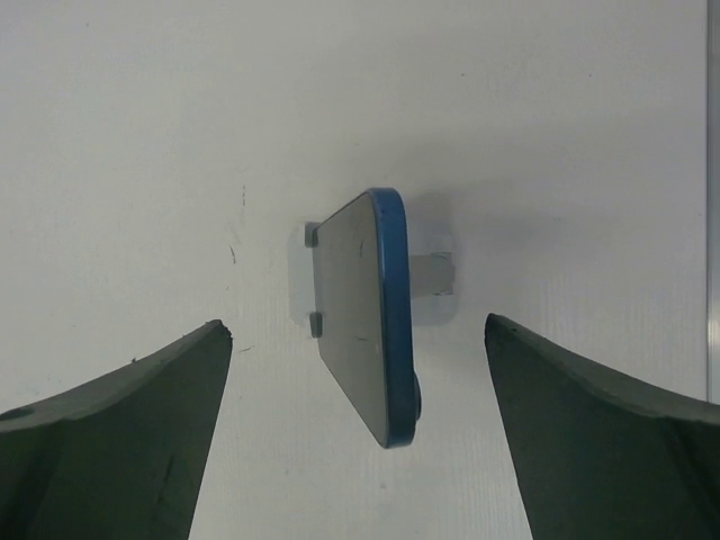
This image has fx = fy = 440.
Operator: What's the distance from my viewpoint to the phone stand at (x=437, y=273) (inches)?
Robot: 9.7 inches or so.
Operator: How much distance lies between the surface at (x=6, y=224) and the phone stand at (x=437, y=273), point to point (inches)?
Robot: Best guess: 14.9 inches.
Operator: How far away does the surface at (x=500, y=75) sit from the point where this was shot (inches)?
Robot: Around 10.2 inches.
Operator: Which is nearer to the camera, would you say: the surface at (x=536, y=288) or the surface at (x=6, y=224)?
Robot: Closer: the surface at (x=536, y=288)
